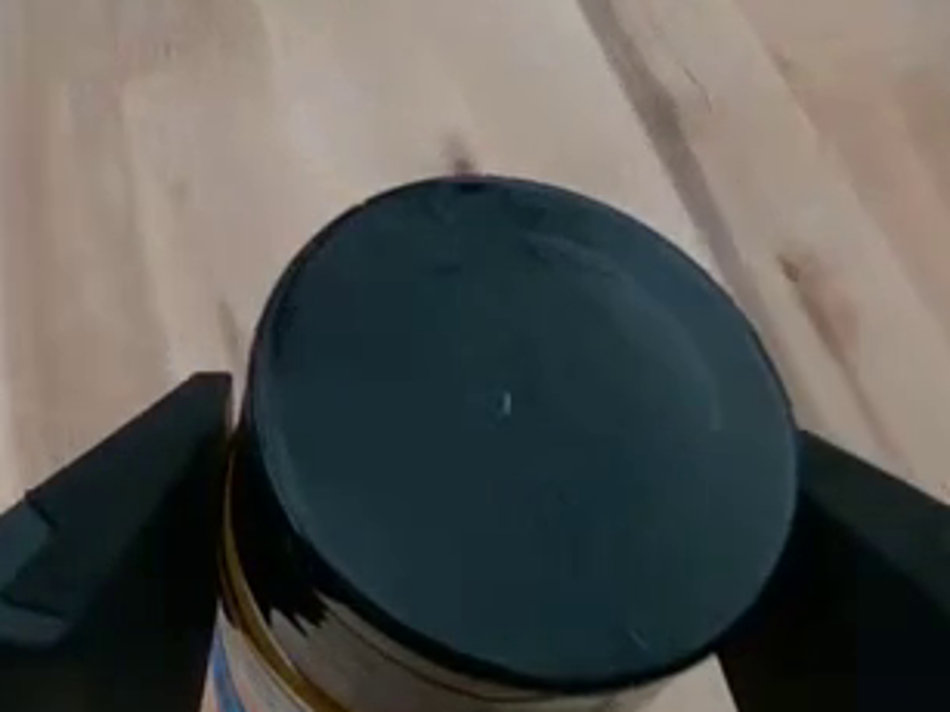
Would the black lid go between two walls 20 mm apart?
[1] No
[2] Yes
[1]
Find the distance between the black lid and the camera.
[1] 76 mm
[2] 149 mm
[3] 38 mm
[1]
